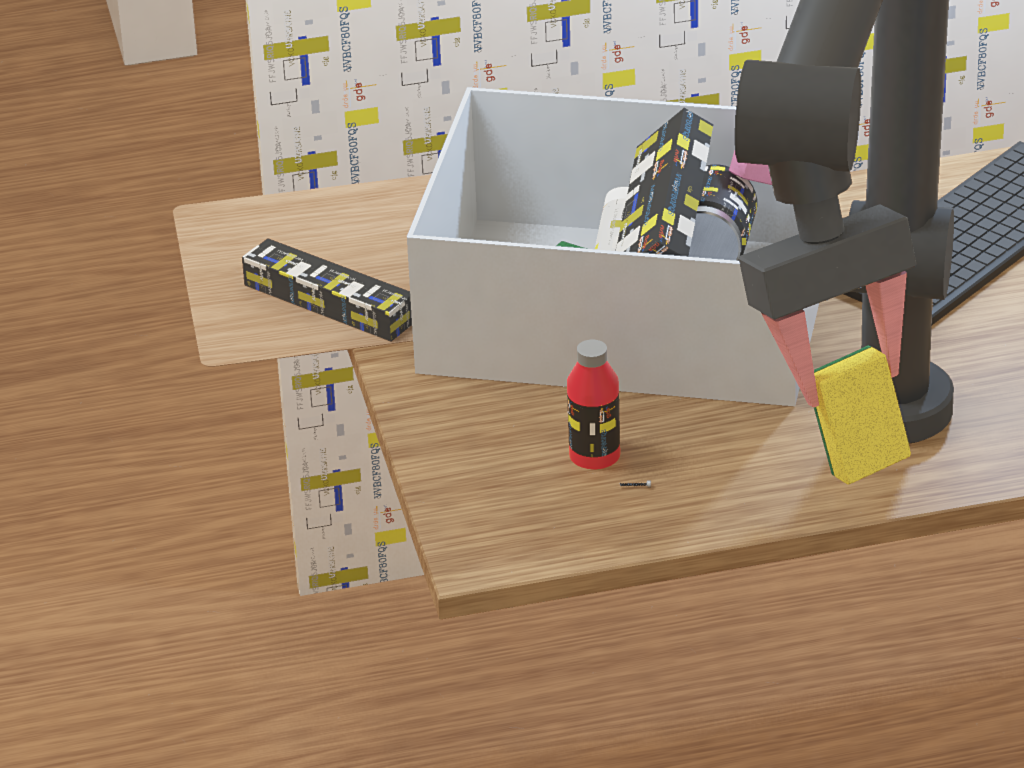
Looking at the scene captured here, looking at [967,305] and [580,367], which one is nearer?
[580,367]

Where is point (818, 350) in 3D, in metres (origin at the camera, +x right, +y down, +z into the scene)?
(0.321, -0.035, 3.831)

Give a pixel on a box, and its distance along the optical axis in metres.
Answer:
(666, 187), 3.735 metres

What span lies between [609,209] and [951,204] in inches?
16.75

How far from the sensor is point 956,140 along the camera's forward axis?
14.965 ft

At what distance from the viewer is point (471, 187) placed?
4.006 metres

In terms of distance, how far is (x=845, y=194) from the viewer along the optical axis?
4076 millimetres

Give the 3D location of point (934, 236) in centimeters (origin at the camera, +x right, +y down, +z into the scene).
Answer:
(41.3, -14.4, 357.2)

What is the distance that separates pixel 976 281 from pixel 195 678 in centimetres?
123.5

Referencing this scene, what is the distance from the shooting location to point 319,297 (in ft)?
12.800

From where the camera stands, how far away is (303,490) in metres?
4.638

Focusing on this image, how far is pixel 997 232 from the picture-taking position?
3.971 meters

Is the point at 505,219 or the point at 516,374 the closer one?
the point at 516,374

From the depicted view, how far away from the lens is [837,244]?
10.570 feet

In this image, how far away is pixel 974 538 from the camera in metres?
4.781

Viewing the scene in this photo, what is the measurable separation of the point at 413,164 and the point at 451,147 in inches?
20.56

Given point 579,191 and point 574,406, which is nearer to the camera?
point 574,406

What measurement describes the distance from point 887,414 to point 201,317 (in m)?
0.918
